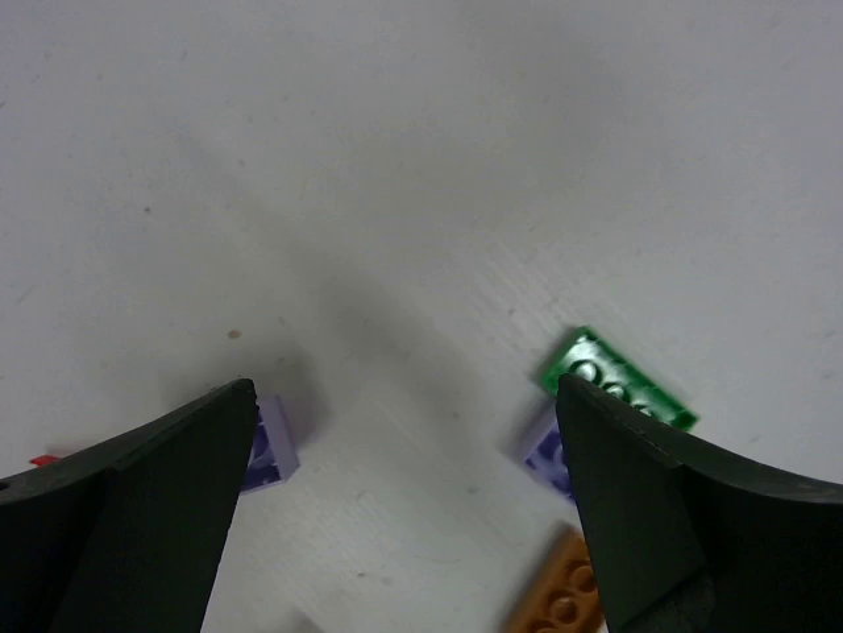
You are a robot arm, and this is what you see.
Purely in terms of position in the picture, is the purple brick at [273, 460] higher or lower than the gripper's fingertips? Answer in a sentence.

The purple brick at [273, 460] is lower in the picture.

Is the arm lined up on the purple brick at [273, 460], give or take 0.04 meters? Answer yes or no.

no

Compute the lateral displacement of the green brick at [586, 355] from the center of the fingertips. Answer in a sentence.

I need to move sideways to line up with the green brick at [586, 355], and the move is 0.076 meters right.

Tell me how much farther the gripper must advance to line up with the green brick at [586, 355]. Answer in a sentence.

To be level with the green brick at [586, 355], the gripper must still advance 0.053 meters.

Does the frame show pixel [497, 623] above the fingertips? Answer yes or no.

No.

